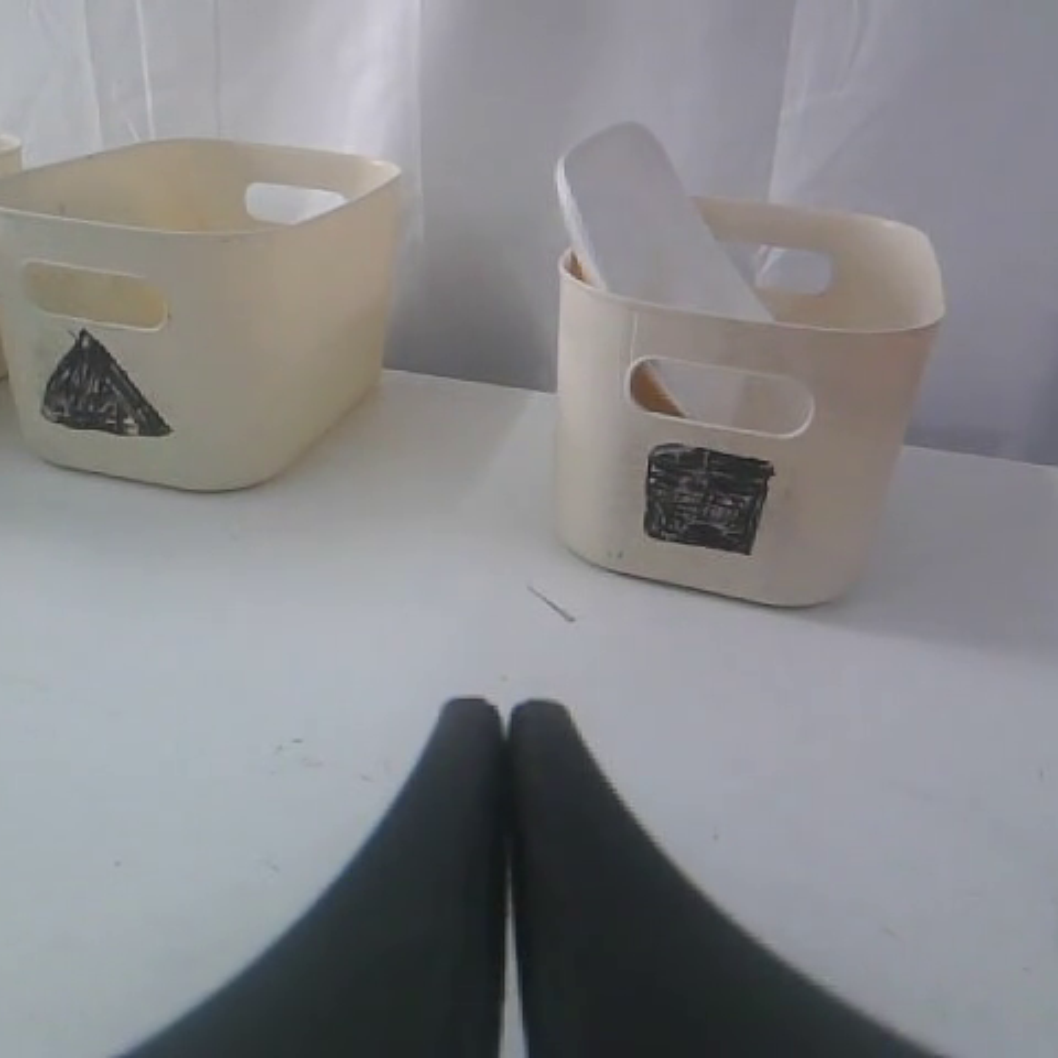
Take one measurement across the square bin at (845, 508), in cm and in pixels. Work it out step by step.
Actual size ~ 15.3 cm
Opposite edges: (557, 376), (907, 421)
Size in pixels = sqrt((907 - 557)**2 + (421 - 376)**2) = 353 px
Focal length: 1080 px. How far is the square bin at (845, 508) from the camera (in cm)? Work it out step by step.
Distance from the camera = focal length * actual size / size in pixels = 1080 * 15.3 / 353 = 46.8 cm
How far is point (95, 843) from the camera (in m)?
0.364
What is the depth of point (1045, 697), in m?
0.489
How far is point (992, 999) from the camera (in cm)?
33.6
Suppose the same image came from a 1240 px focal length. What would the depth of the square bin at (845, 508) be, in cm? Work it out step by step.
Distance from the camera = focal length * actual size / size in pixels = 1240 * 15.3 / 353 = 53.7 cm
